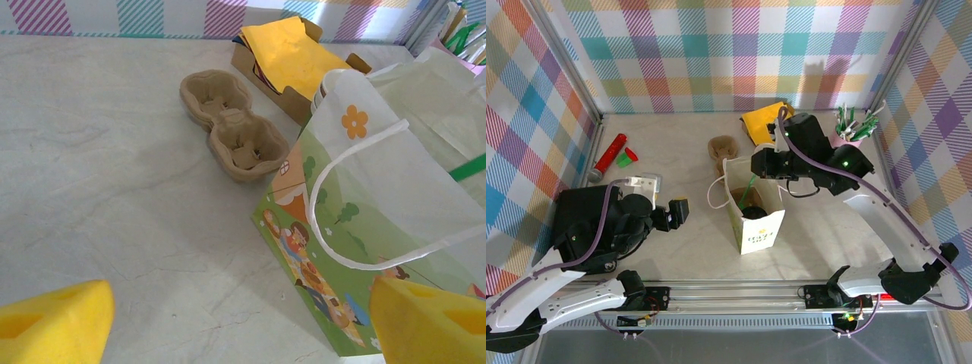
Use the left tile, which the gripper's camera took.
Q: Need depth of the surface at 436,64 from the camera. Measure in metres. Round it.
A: 0.27
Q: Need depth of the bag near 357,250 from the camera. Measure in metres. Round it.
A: 0.26
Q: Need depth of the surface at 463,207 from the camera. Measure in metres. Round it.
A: 0.17
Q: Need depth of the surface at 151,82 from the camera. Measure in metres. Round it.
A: 0.54
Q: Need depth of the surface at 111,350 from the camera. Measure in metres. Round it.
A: 0.31
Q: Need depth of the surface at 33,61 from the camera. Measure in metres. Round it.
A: 0.50
